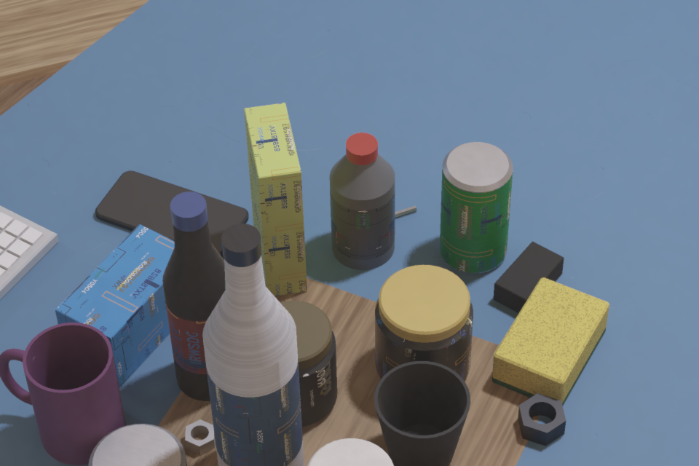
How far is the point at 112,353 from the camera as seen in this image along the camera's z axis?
5.008 ft

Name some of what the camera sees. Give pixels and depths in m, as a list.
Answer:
- nut (196, 430): 1.592 m
- bottle (362, 205): 1.659 m

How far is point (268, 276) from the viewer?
168.2cm

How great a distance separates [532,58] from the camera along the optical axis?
1930 millimetres

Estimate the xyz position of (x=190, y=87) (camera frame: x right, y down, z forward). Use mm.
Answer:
(-171, -157, 1907)

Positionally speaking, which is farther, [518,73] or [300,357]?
[518,73]

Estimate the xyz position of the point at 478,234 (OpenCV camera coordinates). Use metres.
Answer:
(0.122, 0.001, 1.675)

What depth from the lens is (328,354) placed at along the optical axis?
1554mm

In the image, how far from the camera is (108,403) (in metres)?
1.538

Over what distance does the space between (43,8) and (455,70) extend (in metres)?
0.972

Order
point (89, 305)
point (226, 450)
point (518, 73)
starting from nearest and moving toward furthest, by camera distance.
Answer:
point (226, 450)
point (89, 305)
point (518, 73)

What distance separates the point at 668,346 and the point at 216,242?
1.474 ft

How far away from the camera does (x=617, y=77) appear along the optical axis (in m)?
1.907

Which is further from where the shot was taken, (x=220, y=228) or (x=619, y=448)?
(x=220, y=228)

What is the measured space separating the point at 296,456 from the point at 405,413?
0.373 feet

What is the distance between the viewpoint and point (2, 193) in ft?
5.920

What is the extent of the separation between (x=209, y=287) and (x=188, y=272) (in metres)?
0.023

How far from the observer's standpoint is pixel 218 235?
1.750m
